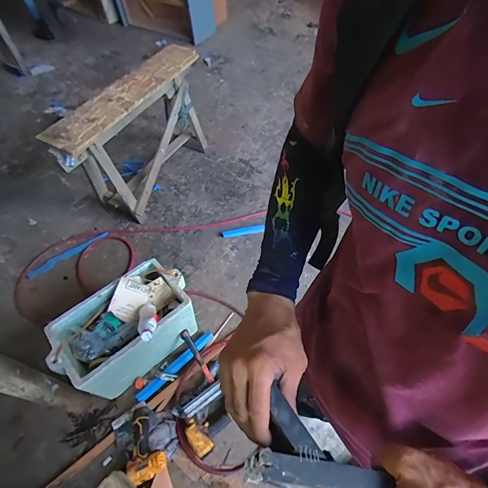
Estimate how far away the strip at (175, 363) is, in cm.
116.0
